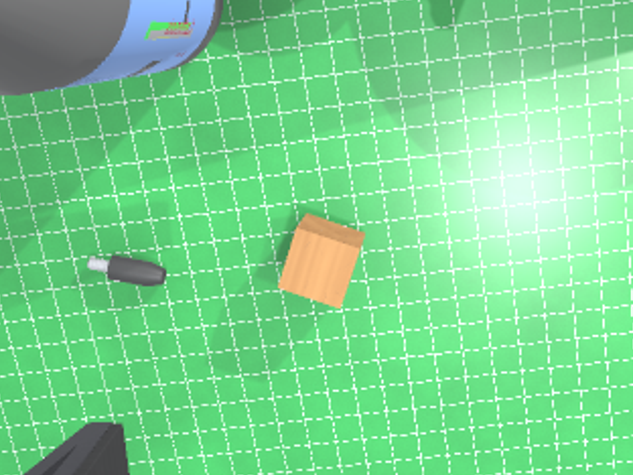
(1) Now determine: the spot at pixel <80, 17> or the cube at pixel <321, 260>, which is farther from the camera? Use a full sentence.
Solution: Between the spot at pixel <80, 17> and the cube at pixel <321, 260>, the object deeper in the scene is the cube at pixel <321, 260>.
(2) Now determine: the spot at pixel <100, 61> or the plug at pixel <130, 270>, which is farther from the camera? Use a full sentence.
Solution: Between the spot at pixel <100, 61> and the plug at pixel <130, 270>, the object deeper in the scene is the plug at pixel <130, 270>.
(3) Find the depth of the spot at pixel <272, 116>. Use a full sentence.
Solution: The distance between the lens and the spot at pixel <272, 116> is 39.0 centimeters.
(4) Guess how far the spot at pixel <512, 175> is from the lens. Use a full sentence.
Solution: The spot at pixel <512, 175> is at a depth of 38.0 centimeters.
